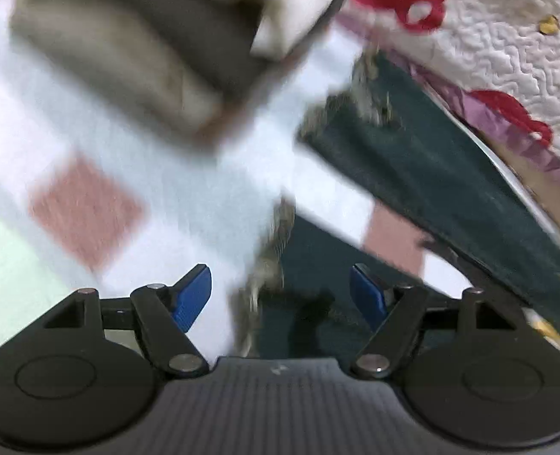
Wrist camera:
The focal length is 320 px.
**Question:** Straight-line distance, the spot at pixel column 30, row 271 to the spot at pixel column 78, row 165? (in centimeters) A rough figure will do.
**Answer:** I get 7 cm.

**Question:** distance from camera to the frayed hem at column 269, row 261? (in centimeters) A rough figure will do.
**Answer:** I'd estimate 20 cm.

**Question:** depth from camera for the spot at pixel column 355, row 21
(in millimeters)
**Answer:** Around 420 mm.

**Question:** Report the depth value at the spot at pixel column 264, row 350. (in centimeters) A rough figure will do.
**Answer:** I'd say 17 cm.

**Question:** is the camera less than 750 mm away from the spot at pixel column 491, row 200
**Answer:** Yes.

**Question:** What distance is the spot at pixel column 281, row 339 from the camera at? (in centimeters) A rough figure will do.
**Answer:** The depth is 17 cm.

